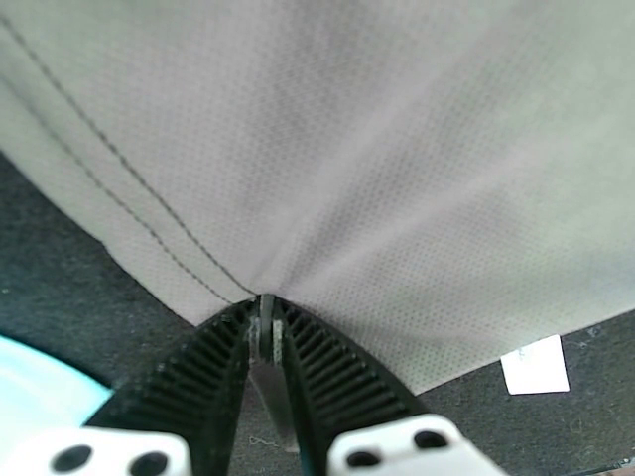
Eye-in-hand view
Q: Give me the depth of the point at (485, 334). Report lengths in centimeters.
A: 16.7 centimetres
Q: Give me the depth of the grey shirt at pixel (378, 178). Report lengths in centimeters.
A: 11.9 centimetres
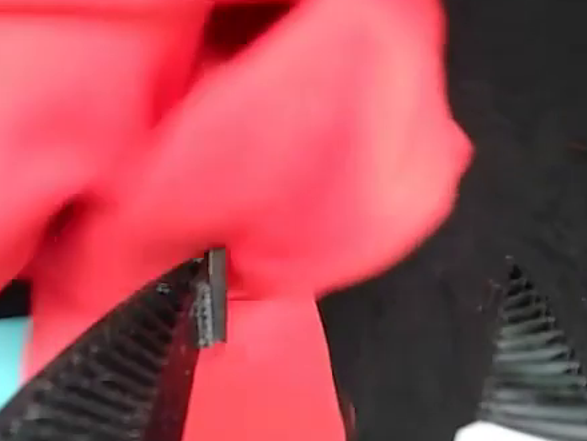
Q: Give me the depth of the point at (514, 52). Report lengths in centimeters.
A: 13.7 centimetres
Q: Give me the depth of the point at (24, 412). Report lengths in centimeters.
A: 8.4 centimetres
